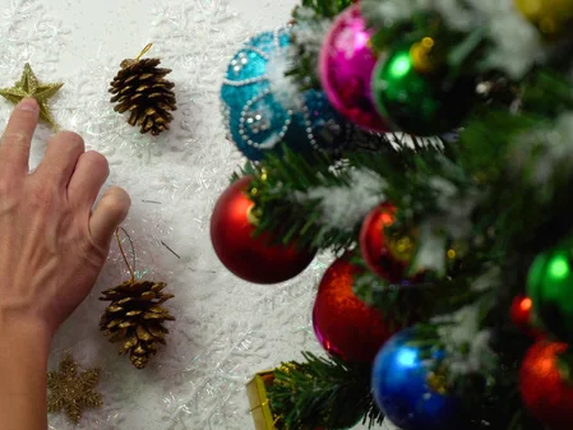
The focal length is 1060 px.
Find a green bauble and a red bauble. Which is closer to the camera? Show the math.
Green bauble: pixel (558, 295), depth ~ 51.4 cm
Red bauble: pixel (249, 246), depth ~ 65.9 cm
Compare the depths: 51.4 < 65.9
Answer: green bauble
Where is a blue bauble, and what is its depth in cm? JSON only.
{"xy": [273, 109], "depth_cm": 65.4}
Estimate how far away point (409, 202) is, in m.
0.58
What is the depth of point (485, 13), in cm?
50.8
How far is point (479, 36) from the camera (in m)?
0.51
